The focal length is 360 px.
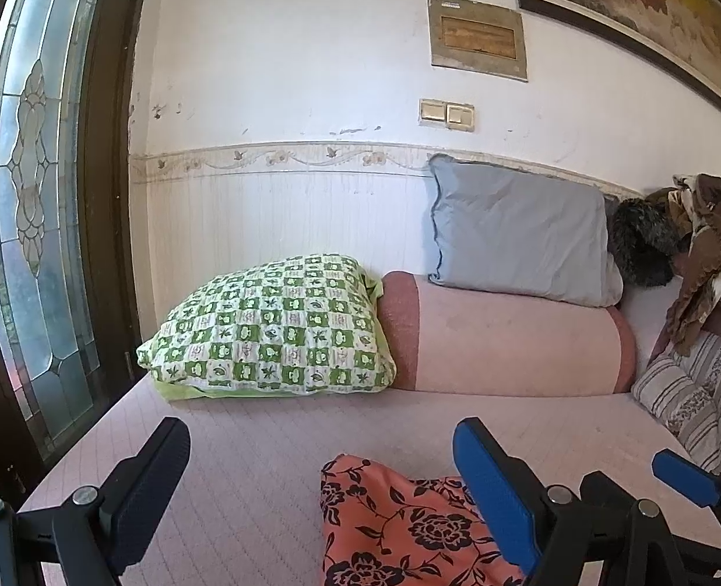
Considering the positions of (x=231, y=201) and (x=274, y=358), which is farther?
(x=231, y=201)

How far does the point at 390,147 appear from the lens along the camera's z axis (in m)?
1.011

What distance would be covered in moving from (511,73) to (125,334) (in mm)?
1565

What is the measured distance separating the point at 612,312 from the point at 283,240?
1.065 meters

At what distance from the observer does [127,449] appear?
47.8cm

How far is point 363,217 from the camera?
3.503 ft

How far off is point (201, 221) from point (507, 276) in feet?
3.168

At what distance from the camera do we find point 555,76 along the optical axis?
0.905 meters

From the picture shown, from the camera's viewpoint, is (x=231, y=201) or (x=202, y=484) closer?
(x=202, y=484)

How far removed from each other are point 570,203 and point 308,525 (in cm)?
104.1

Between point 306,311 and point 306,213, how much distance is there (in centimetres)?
44.9

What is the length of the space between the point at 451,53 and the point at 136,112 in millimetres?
1052

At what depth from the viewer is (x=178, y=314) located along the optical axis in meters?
0.704

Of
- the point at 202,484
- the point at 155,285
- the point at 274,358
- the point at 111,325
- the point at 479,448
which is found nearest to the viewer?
the point at 479,448

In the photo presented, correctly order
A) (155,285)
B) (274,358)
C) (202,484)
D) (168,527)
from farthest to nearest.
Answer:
(155,285) → (274,358) → (202,484) → (168,527)

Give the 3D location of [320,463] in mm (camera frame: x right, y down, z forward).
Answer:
(-60, 278, 534)

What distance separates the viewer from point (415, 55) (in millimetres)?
932

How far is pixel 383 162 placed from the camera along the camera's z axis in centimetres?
102.4

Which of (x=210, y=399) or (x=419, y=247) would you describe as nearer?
(x=210, y=399)

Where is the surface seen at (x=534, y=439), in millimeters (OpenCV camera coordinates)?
(366, 288, 630)

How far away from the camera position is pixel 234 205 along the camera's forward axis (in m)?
1.080

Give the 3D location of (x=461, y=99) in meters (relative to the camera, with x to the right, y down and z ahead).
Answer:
(0.325, -0.598, 0.962)

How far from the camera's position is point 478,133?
38.78 inches
